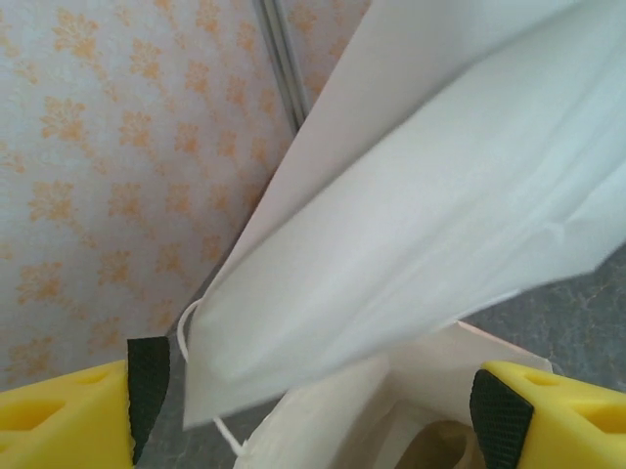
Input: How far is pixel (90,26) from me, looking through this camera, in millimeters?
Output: 443 mm.
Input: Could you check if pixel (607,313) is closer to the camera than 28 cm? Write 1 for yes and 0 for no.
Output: 0
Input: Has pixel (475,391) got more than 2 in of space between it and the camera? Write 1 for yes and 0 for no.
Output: 1
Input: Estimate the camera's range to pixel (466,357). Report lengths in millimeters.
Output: 276 mm.
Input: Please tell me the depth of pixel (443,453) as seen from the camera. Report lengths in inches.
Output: 16.4 in.
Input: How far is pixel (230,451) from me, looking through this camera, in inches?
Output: 19.0 in.
